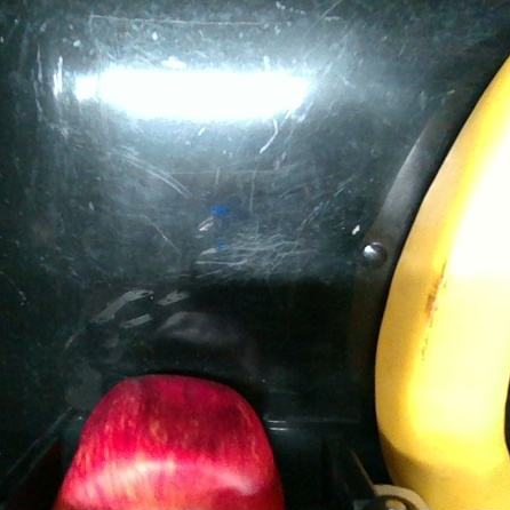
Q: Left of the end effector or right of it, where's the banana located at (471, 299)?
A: Right.
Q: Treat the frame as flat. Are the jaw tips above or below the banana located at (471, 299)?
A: Below.
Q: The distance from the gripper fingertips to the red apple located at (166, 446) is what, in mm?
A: 51 millimeters.
